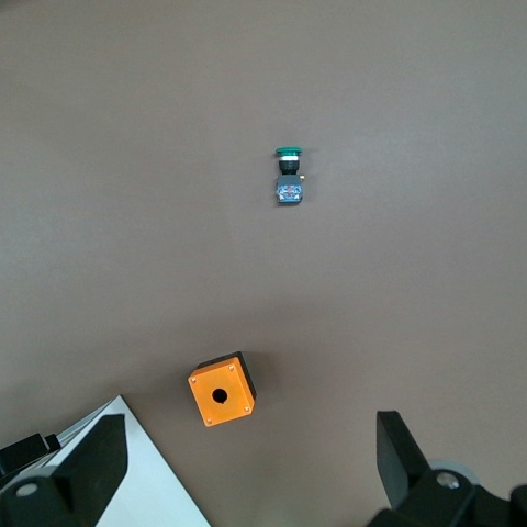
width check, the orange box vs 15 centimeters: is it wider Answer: no
